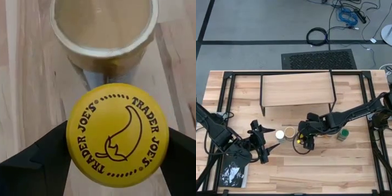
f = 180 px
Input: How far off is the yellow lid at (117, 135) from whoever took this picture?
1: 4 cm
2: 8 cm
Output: 2
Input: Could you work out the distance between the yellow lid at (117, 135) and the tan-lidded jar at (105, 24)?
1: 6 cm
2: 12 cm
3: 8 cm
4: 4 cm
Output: 1
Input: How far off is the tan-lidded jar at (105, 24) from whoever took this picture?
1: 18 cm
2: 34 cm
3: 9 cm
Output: 3
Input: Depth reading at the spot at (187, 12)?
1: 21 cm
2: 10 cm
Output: 1
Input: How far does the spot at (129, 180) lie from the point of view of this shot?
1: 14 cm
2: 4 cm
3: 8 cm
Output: 3
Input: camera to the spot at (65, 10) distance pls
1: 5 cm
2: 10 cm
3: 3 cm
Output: 2
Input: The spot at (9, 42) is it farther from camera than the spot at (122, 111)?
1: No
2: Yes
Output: 2
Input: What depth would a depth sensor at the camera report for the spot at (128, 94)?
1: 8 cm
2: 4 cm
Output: 1
